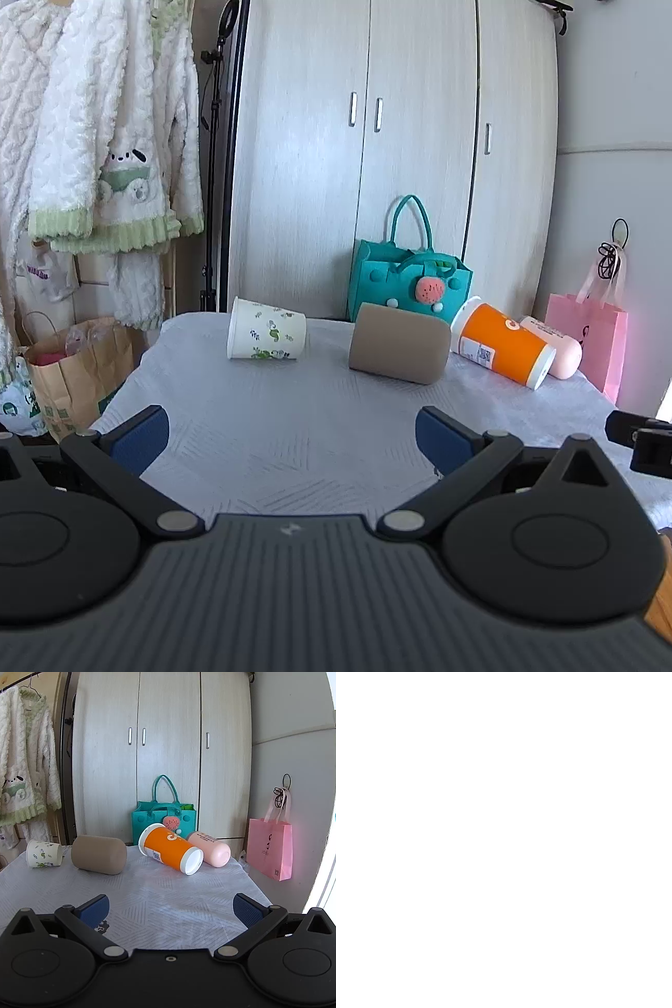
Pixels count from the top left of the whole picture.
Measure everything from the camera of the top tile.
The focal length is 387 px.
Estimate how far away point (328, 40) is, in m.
0.82
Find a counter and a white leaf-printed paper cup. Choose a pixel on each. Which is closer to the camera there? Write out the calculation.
Counter: pixel (309, 423), depth ≈ 31.8 cm
White leaf-printed paper cup: pixel (265, 336), depth ≈ 40.0 cm
Comparison: 31.8 < 40.0
Closer: counter
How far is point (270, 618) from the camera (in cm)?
3.9
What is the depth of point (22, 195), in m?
0.65
